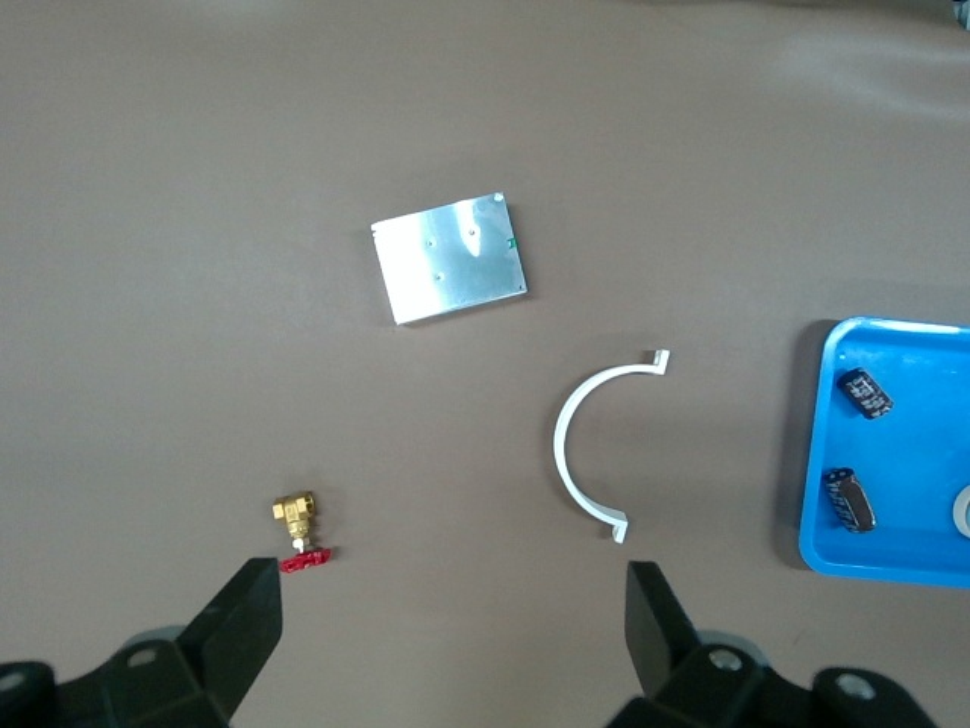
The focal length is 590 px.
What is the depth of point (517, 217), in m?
0.599
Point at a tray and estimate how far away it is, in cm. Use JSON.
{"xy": [907, 455], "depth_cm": 61.4}
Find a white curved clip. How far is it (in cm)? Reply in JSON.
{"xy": [611, 516], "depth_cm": 59.0}
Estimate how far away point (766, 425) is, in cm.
61.2
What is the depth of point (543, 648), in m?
0.620
